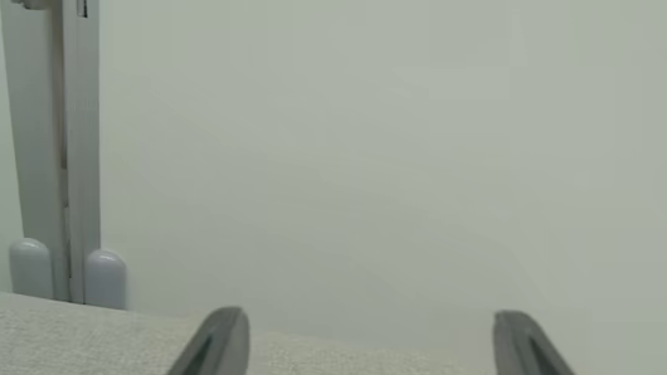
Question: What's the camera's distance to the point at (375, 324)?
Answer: Looks like 67.6 cm.

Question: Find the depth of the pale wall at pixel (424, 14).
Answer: The depth is 56.1 cm.

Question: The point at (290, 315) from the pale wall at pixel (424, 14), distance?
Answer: They're about 33.3 cm apart.

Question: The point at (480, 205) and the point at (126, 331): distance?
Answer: ~38.9 cm

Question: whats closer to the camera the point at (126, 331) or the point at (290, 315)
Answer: The point at (126, 331).

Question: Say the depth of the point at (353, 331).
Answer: The depth is 67.7 cm.

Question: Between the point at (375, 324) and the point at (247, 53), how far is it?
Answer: Estimated: 31.3 cm.

